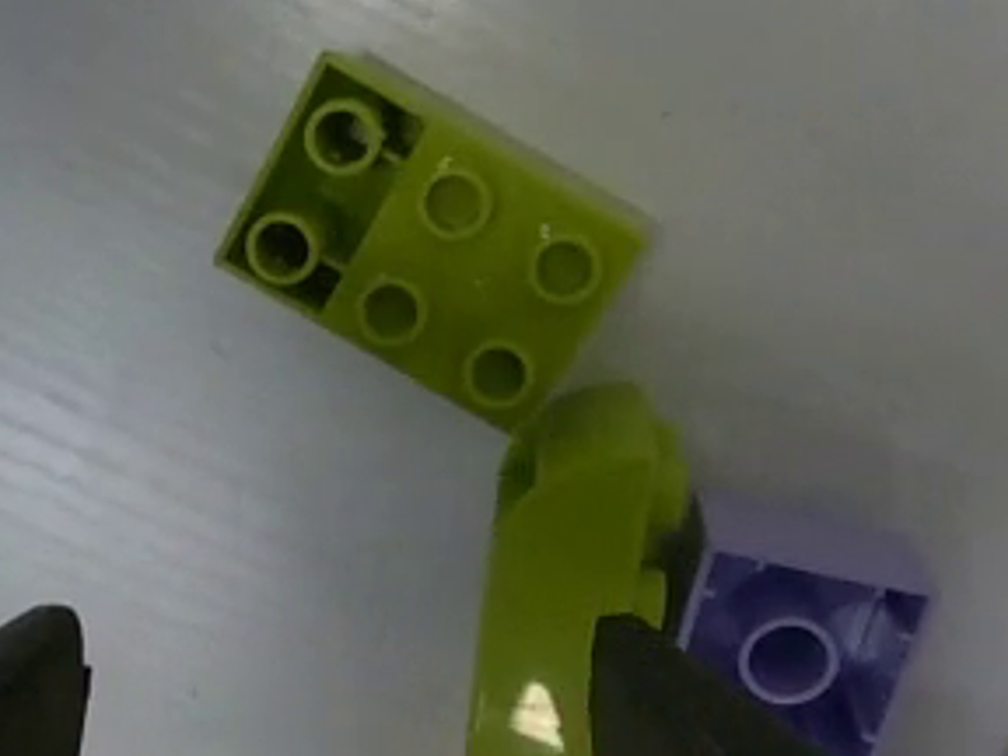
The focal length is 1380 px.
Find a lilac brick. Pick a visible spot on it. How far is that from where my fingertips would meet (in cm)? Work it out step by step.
Where the fingertips would meet: pixel (330, 642), depth ≈ 14.9 cm
Lilac brick: pixel (810, 607), depth ≈ 18.4 cm
Forward = object depth - fingertip depth = 18.4 - 14.9 = 3.5 cm
Right of the fingertips ≈ 6.3 cm
Down from the fingertips ≈ 0.0 cm
Total distance = √(forward² + right² + down²) = √(3.5² + 6.3² + 0.0²) = 7.2 cm
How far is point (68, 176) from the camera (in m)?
0.197
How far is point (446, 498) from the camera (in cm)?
20.7
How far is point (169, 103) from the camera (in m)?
0.192
